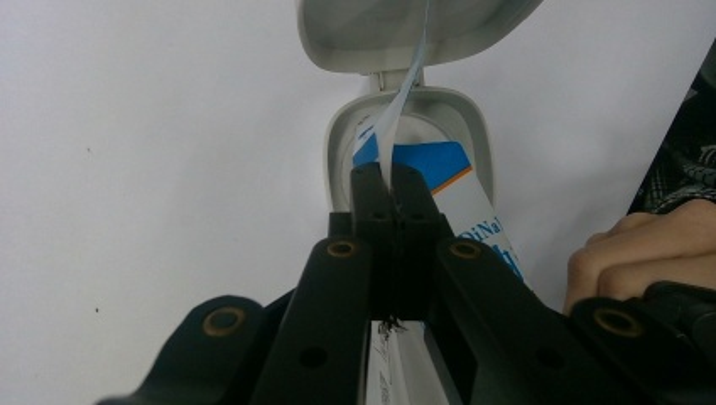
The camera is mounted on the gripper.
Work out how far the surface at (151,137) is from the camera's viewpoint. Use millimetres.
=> It's roughly 255 mm from the lens.
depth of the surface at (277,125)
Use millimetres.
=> 258 mm from the camera.
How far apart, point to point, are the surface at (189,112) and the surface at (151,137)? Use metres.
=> About 0.033 m, straight-line.
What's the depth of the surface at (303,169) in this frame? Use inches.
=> Around 10.2 in.
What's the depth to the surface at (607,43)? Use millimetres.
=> Approximately 266 mm.
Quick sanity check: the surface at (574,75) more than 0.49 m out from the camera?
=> No
